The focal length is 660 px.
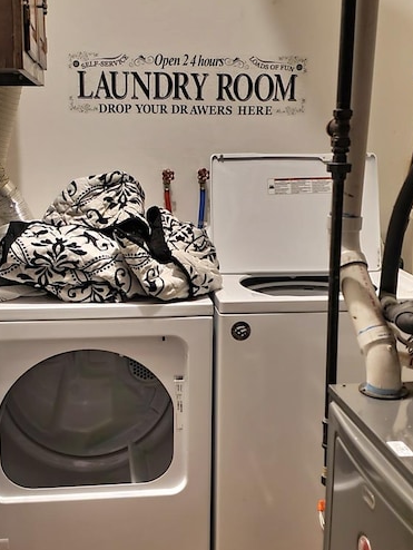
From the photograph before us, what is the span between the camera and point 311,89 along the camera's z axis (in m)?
2.61

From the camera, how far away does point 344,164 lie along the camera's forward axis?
52.7 inches

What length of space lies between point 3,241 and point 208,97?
100 cm

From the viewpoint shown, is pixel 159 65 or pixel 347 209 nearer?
pixel 347 209

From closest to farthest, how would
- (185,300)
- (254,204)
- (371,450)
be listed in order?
(371,450), (185,300), (254,204)

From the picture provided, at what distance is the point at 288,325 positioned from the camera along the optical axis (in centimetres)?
195

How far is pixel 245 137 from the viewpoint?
261 cm

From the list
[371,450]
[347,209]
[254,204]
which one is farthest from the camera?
[254,204]

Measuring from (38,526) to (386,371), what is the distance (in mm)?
1288

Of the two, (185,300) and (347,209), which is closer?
(347,209)

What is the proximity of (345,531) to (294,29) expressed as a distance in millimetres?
1981

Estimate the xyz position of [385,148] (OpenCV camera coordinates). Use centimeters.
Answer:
(72, -51, 272)

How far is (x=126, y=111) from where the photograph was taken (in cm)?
251

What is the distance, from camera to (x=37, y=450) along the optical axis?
6.89 ft

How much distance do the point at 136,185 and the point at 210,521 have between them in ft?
3.63

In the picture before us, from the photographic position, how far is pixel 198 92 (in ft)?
8.33

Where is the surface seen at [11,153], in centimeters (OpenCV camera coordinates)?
(-73, -46, 247)

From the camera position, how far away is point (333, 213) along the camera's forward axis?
1.38 metres

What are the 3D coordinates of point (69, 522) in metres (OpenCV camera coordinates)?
(-0.42, 0.75, 1.99)

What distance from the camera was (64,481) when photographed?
84.2 inches

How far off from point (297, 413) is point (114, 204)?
2.79ft

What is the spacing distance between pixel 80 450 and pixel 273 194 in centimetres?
115
